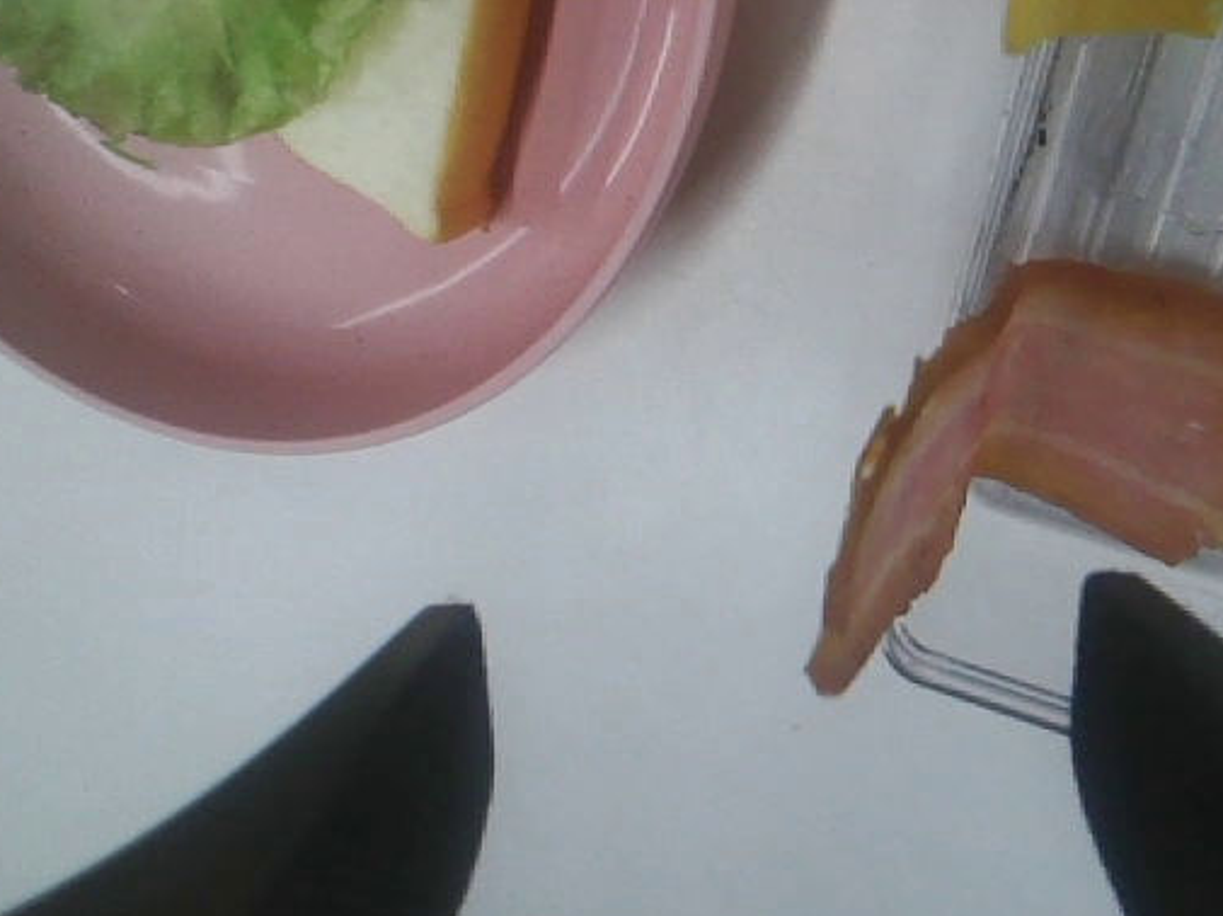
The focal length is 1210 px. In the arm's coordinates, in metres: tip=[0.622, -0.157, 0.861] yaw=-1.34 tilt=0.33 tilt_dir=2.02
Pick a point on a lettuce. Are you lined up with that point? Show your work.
Lettuce: at (185, 35)
Spot straight below the gripper: (809, 569)
Error right in the picture: about -0.136 m
Error up in the picture: about 0.038 m
Picture right, in the arm's axes = (cos(yaw), sin(yaw)) = (cos(-1.34), sin(-1.34)) = (0.229, -0.973)
Picture up, in the arm's axes = (-sin(yaw), cos(yaw)) = (0.973, 0.229)
Move = error right * picture right + error up * picture up = -0.136 * (0.229, -0.973) + 0.038 * (0.973, 0.229) = (0.006, 0.141) m
New position = tip + move = (0.622, -0.157) + (0.006, 0.141) = (0.628, -0.016) m
Distance to move = sqrt(0.006^2 + 0.141^2) = 0.141 m
Lined up (within 0.02 m)? 0.141 >= 0.02, so no
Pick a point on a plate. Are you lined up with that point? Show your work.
Plate: at (221, 296)
Spot straight below the gripper: (809, 569)
Error right in the picture: about -0.150 m
Error up in the picture: about -0.019 m (measured parallel to the ground, though from here the point appears above the landing spot)
Picture right, in the arm's axes = (cos(yaw), sin(yaw)) = (cos(-1.34), sin(-1.34)) = (0.229, -0.973)
Picture up, in the arm's axes = (-sin(yaw), cos(yaw)) = (0.973, 0.229)
Move = error right * picture right + error up * picture up = -0.150 * (0.229, -0.973) + (-0.019) * (0.973, 0.229) = (-0.053, 0.142) m
New position = tip + move = (0.622, -0.157) + (-0.053, 0.142) = (0.569, -0.015) m
Distance to move = sqrt((-0.053)^2 + 0.142^2) = 0.152 m
Lined up (within 0.02 m)? 0.152 >= 0.02, so no
